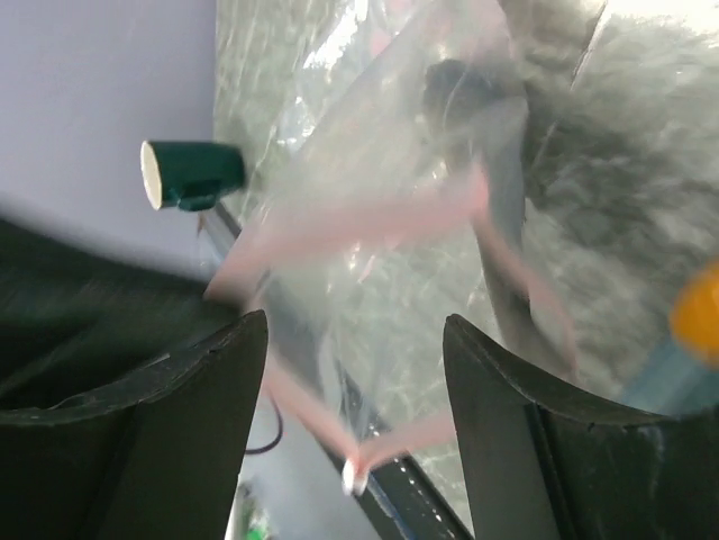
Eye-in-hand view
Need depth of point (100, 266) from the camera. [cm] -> approximately 12.9 centimeters
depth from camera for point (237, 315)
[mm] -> approximately 145 millimeters
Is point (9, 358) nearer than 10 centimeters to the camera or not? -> no
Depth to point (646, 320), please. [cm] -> approximately 22.4 centimeters
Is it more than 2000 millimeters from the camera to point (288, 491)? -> no
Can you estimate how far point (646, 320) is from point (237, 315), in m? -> approximately 0.202 meters
